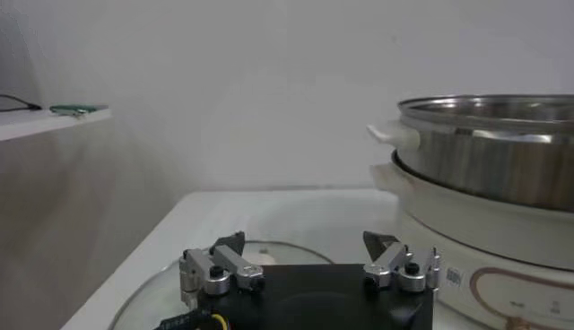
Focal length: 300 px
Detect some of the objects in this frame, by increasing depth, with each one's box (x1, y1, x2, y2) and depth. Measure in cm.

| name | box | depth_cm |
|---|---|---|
| stainless steel steamer pot | [368, 95, 574, 212] | 23.6 |
| white electric cooker | [371, 158, 574, 330] | 25.7 |
| green object | [49, 104, 108, 117] | 48.6 |

